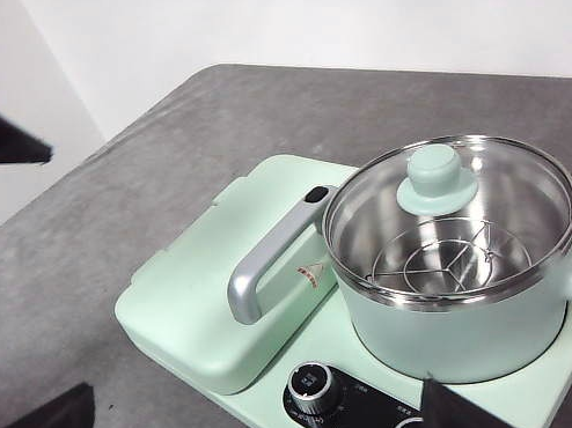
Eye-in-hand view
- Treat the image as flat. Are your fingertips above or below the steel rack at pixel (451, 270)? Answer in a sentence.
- In the image, the fingertips are below the steel rack at pixel (451, 270).
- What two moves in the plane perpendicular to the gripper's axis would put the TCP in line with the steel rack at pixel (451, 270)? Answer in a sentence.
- The gripper should go 0.139 meters right and 0.062 meters down.
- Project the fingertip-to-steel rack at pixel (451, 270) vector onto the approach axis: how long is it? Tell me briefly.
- Approx. 0.248 meters.
